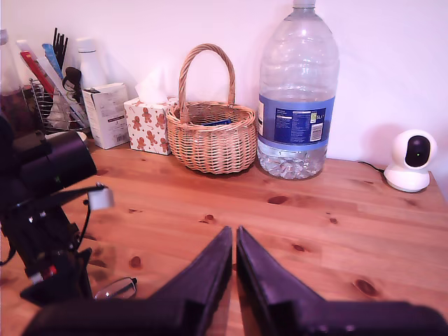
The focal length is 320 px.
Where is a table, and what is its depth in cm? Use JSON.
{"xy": [315, 231], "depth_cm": 53.4}
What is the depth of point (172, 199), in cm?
62.6
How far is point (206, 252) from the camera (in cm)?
10.6
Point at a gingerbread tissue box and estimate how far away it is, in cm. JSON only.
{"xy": [144, 124], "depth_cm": 77.9}
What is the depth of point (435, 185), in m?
0.657
